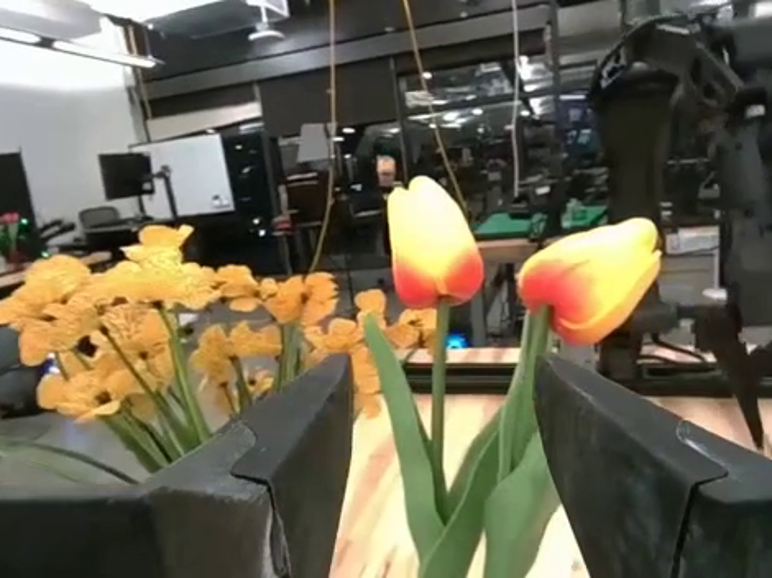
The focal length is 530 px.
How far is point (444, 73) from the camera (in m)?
4.600
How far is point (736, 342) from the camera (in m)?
0.338
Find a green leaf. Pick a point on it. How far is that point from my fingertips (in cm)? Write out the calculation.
Where the fingertips would meet: at (444, 380), depth ≈ 11.0 cm
Green leaf: at (523, 501), depth ≈ 16.7 cm
Ahead = object depth - fingertip depth = 16.7 - 11.0 = 5.7 cm
Right of the fingertips ≈ 3.0 cm
Down from the fingertips ≈ 4.8 cm
Straight-line distance = sqrt(ahead^2 + right^2 + down^2) = sqrt(5.7^2 + 3.0^2 + 4.8^2) = 8.0 cm
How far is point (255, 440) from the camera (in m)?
0.069
